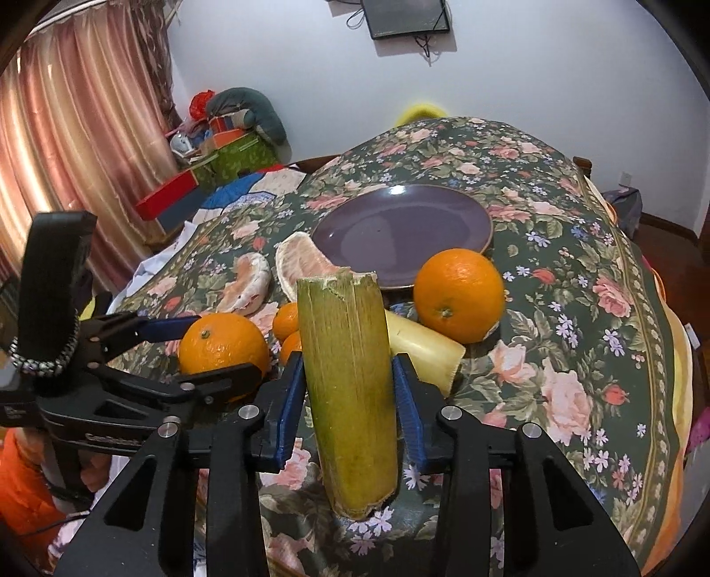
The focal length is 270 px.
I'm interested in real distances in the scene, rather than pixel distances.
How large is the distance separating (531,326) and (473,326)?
0.06 meters

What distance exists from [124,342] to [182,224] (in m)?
1.05

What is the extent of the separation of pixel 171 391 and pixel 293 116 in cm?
179.3

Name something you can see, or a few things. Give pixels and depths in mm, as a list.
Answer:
- plate [471, 231]: 254 mm

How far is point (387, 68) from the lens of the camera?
1058 mm

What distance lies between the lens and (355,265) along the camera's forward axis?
268 mm

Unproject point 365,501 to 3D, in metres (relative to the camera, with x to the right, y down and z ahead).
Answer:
(0.009, 0.093, 0.098)

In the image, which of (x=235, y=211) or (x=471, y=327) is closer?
(x=471, y=327)

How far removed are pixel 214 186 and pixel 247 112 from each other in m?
0.52

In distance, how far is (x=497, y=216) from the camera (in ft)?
0.89

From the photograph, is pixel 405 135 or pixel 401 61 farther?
pixel 401 61

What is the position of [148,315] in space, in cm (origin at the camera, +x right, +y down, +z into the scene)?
(-28.4, 3.0, 31.8)

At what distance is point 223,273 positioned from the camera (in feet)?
0.98

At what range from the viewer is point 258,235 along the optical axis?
13.35 inches

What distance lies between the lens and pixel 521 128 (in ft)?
3.33

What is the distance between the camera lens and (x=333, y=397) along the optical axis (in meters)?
0.10

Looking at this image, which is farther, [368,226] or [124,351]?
[368,226]

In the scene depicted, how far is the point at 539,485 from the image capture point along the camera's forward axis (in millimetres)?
42
